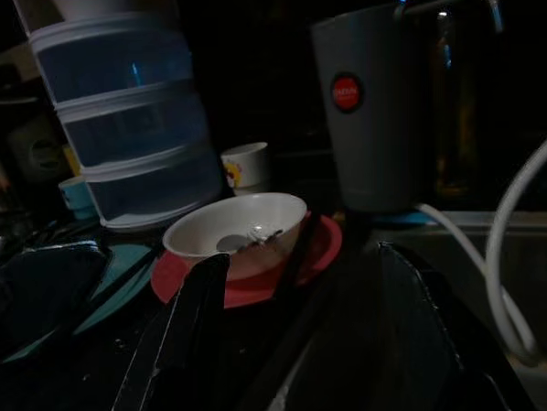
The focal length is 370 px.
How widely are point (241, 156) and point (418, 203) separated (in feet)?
0.909

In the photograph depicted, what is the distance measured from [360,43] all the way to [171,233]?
287mm

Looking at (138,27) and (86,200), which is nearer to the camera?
(138,27)

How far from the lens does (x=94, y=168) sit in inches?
22.94

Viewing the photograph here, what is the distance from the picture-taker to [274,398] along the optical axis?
264mm

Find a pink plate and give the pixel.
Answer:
(316, 254)

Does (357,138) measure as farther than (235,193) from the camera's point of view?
No

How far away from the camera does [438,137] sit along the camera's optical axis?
447mm

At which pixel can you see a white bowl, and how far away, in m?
(235, 230), 0.437 m

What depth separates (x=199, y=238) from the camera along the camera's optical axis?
1.385 feet

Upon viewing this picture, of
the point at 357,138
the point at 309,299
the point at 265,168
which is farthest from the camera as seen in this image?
the point at 265,168

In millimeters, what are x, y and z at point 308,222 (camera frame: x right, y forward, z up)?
(38, 403, -18)

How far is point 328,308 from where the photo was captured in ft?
1.168

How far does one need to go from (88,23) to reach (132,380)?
21.30 inches

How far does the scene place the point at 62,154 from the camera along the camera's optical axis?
0.774 meters

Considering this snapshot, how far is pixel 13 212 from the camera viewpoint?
2.494 feet

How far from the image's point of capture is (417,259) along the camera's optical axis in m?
0.097

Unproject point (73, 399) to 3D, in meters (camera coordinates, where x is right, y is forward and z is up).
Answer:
(-0.139, 0.260, -0.135)

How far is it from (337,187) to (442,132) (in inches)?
7.23
